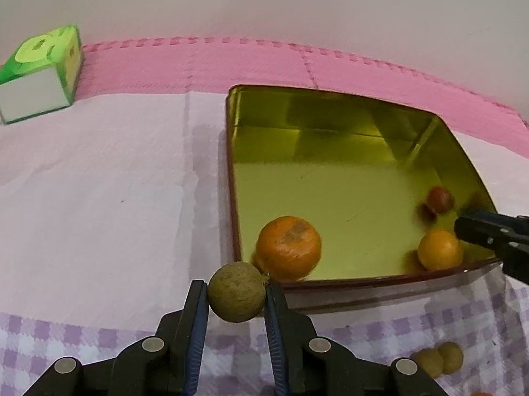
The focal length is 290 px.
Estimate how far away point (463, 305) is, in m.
0.183
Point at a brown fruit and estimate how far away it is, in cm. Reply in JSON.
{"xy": [237, 287], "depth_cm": 10.9}
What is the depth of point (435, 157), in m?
0.261
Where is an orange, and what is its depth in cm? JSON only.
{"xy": [289, 247], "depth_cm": 16.7}
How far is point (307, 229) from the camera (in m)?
0.175
